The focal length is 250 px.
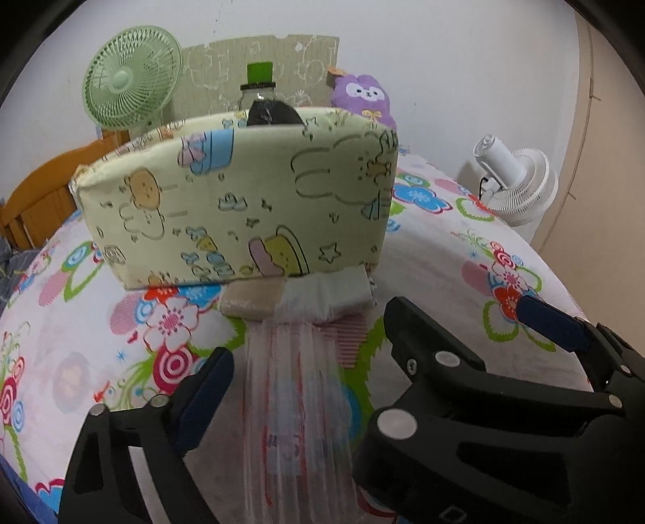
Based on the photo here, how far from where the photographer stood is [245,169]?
4.11 inches

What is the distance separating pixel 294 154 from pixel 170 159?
0.060 metres

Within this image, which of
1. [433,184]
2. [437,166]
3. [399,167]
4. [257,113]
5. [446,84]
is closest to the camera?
[257,113]

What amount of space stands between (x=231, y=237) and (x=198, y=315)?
0.176 feet

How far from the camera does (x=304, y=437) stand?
3.72 inches

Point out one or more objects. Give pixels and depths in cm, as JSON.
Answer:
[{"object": "plastic bag", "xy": [294, 407], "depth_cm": 10.5}]

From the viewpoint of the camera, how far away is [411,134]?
0.591 metres

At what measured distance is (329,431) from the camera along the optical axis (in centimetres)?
9.7

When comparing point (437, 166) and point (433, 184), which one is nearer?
point (433, 184)

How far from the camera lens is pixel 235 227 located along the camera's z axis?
0.126 meters

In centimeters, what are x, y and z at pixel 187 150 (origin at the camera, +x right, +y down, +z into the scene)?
(-6.4, -6.1, 9.0)

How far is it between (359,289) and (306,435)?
8.1cm

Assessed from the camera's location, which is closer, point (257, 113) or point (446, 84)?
point (257, 113)

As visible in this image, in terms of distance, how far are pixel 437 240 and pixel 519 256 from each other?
0.108 meters

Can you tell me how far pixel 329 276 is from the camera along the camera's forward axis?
153 mm

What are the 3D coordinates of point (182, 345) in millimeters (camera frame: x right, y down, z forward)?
(-83, 37, 124)

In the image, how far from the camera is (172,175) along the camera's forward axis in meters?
0.096

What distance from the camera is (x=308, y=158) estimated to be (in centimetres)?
10.6
